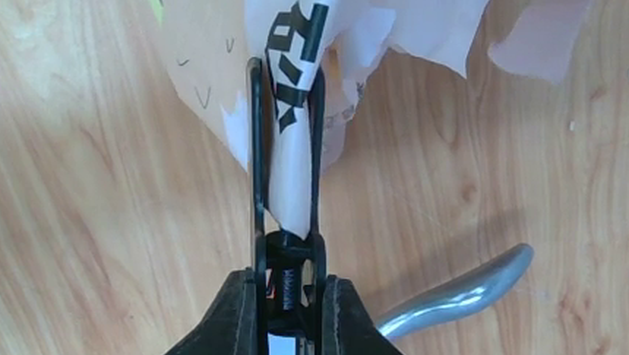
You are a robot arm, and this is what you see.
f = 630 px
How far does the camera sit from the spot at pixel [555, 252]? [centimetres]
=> 36cm.
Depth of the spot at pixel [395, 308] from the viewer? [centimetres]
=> 33cm.
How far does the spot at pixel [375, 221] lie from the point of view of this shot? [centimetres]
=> 34cm.
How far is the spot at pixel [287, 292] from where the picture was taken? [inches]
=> 5in.
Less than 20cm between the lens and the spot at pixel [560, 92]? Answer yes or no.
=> No.
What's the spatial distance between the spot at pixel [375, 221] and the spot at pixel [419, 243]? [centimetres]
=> 3cm.
